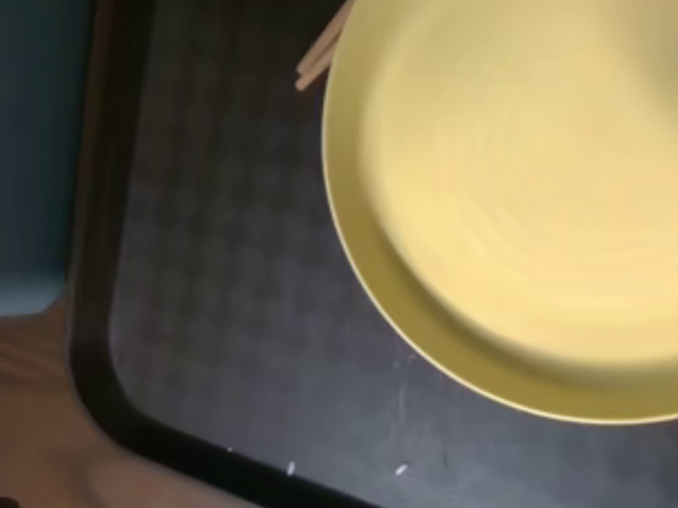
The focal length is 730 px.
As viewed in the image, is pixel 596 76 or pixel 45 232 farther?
pixel 45 232

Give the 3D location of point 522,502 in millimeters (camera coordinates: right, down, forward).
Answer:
(68, 92, 259)

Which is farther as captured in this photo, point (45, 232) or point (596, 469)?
point (45, 232)

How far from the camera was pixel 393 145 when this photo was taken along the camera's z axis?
0.860 ft

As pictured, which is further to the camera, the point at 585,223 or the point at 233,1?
the point at 233,1

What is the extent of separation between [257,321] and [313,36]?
0.114 meters

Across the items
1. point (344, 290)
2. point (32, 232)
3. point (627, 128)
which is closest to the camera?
point (627, 128)

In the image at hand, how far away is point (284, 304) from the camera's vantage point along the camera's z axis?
0.293 m

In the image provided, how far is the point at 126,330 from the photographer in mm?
325

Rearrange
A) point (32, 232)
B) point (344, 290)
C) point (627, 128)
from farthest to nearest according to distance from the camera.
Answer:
1. point (32, 232)
2. point (344, 290)
3. point (627, 128)

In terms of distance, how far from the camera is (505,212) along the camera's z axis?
252 mm

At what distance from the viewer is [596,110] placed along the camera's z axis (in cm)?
23.9

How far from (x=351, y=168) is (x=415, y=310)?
5.6cm

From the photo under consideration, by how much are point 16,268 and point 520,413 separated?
213 mm

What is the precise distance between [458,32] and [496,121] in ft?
0.108

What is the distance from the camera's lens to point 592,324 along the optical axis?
0.796ft

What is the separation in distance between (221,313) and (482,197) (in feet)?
0.395

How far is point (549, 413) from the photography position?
0.768 feet

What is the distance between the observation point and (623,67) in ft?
0.773

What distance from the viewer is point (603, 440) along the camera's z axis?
0.247 m

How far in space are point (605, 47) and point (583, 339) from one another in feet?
0.319

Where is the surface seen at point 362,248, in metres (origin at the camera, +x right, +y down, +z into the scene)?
(0.009, -0.002, 0.263)

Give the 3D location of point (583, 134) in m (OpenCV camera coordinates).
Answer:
(0.082, -0.040, 0.241)
